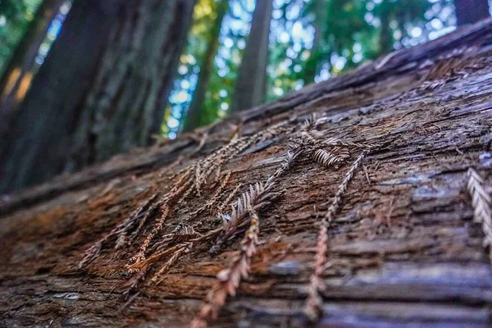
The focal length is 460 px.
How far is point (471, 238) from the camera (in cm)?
16.4
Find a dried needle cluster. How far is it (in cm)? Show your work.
Pixel: (179, 198)
Opposite edges: (81, 266), (286, 120)
Apparent size = sqrt((286 - 81)**2 + (266 - 120)**2) = 252 px
Real size ~ 15.0 cm
Depth = focal length * real size / apparent size = 460 * 15.0 / 252 = 27.4 cm
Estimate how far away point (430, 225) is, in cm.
17.4
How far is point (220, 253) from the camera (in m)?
0.20
